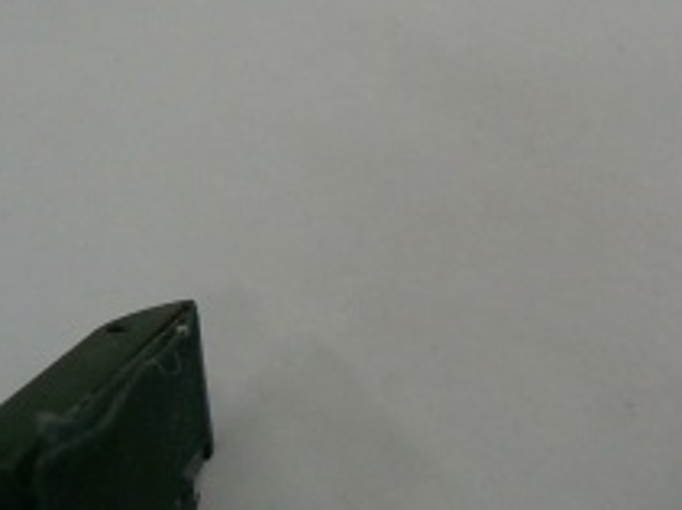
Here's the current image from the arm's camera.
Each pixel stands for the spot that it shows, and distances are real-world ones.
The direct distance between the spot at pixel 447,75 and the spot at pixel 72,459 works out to 9.9 cm.
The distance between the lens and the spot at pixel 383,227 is 12.1 cm.
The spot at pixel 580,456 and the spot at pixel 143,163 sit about 9.1 cm from each other.
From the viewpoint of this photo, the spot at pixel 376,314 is 11.3 cm away.
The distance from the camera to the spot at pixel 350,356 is 11.0 cm.
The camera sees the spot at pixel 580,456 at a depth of 9.6 cm.
